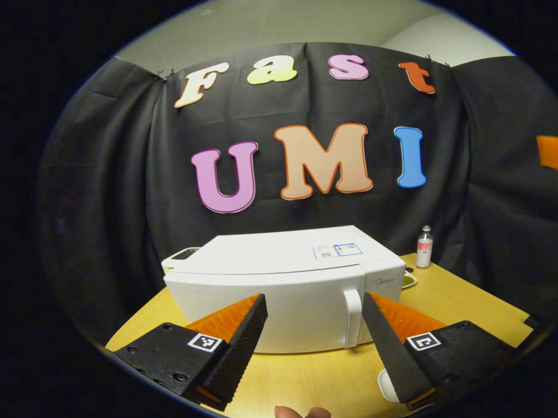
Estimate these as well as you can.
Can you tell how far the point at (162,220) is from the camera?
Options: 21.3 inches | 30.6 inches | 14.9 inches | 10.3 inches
30.6 inches
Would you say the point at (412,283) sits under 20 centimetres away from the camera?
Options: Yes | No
No
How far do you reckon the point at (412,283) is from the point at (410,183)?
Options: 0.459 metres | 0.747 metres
0.459 metres
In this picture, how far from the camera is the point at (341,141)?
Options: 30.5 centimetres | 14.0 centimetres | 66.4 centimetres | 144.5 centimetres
66.4 centimetres
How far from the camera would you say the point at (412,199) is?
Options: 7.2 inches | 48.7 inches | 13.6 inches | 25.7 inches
25.7 inches
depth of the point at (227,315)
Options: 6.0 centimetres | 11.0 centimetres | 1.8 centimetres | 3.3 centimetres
11.0 centimetres
